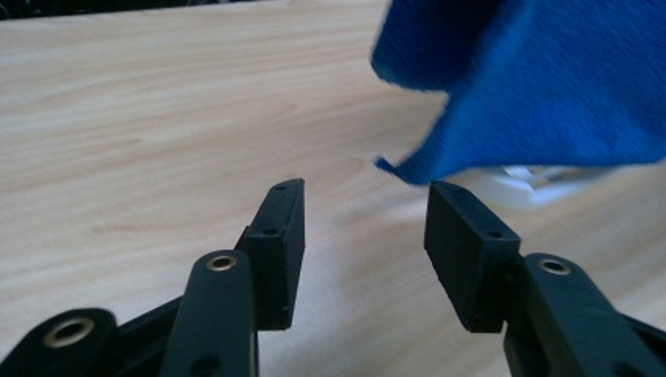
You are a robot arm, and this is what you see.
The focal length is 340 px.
Input: depth from camera for the spot at pixel (255, 154)
[cm] Just the number.
Output: 19.9
Input: Where along the depth axis is the spot at pixel (145, 332), counting from the camera in cm? Just the number.
Output: 6.2
Input: Checking: how far is the spot at pixel (220, 128) from my camera right now in cm? Just the number.
Output: 21.1
Input: Answer this for the image: the spot at pixel (630, 266) closer to the camera than the spot at pixel (181, 49)? True or false?
Output: True.
Input: Depth of the spot at pixel (643, 183) from the viewer in cm? Just the number.
Output: 21.2
Input: Determine the distance from the spot at pixel (145, 332) to the spot at pixel (643, 183). [cm] Just the number.
Output: 27.5
